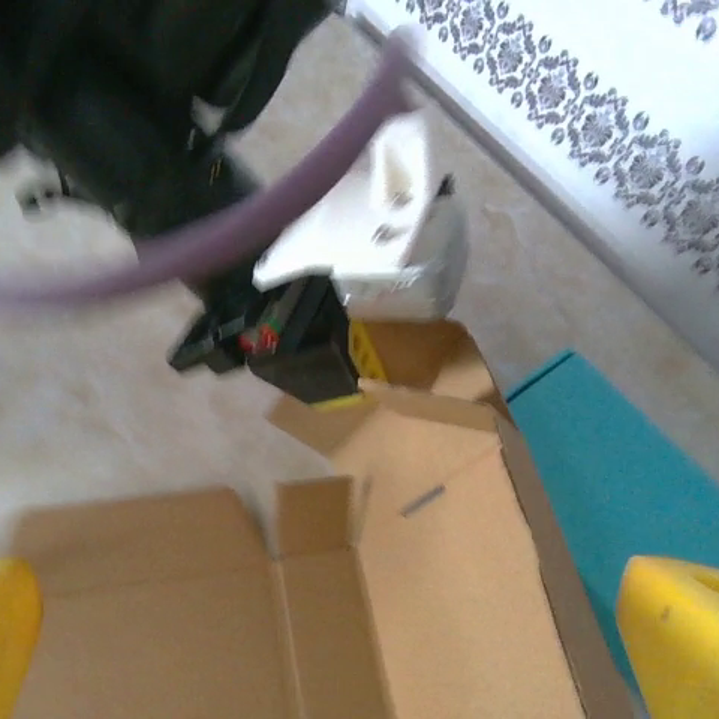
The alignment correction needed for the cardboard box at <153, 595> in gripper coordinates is 3.7 inches left and 7.0 inches down.
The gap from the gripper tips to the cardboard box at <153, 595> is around 10.2 inches.
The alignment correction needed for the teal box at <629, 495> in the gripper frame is 7.5 inches right and 6.3 inches down.
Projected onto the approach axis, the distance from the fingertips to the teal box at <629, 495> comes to 8.9 inches.
